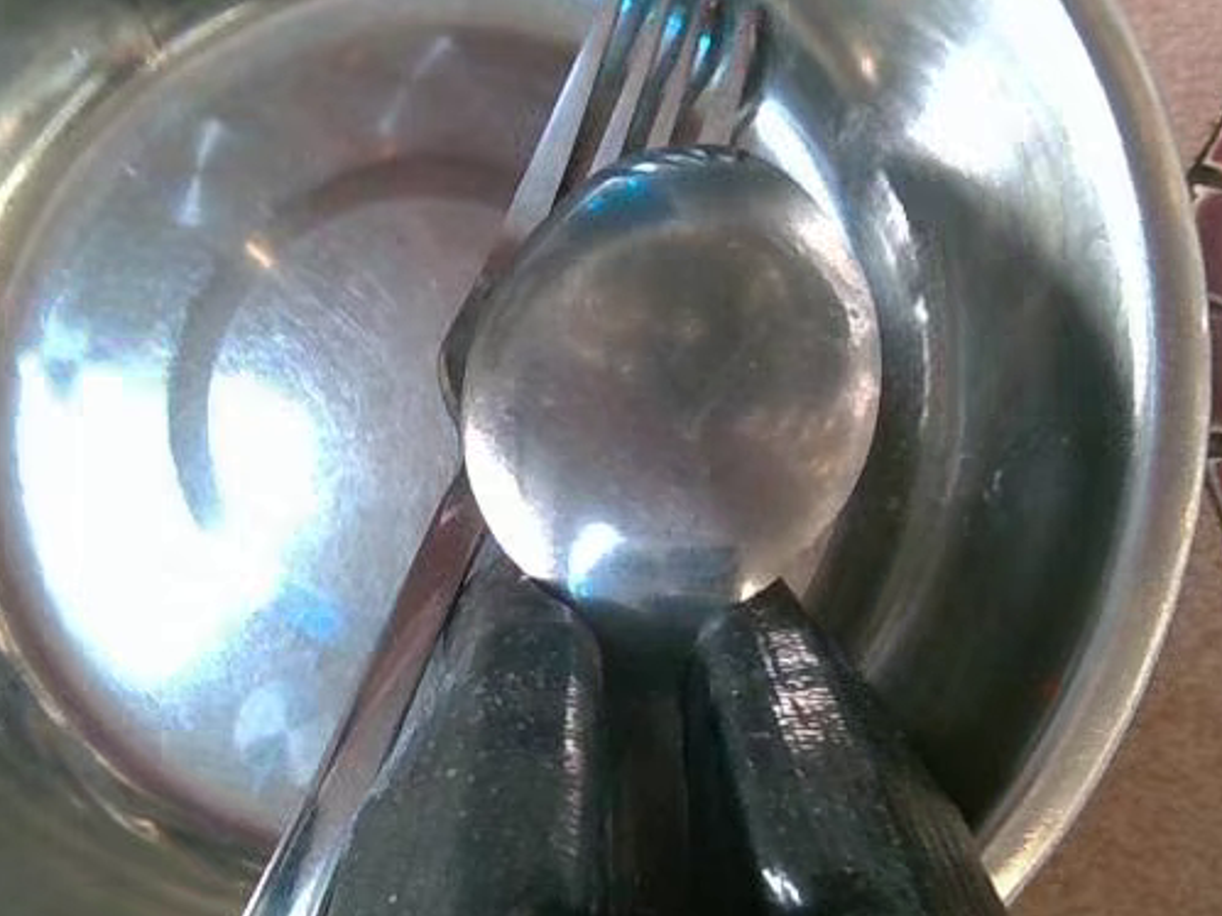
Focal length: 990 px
Estimate the real-world distance between the spoon and the fork. Measure in metres. Reply in plain English.
Answer: The spoon and the fork are 0.064 m apart.
Is the spoon small enough across to fit a 0.019 m opening? Answer yes or no.
Answer: No.
Report the depth value at the fork. Measure in metres. Reply in plain English.
Answer: Relative to the camera, the fork sits at a depth of 0.126 m.
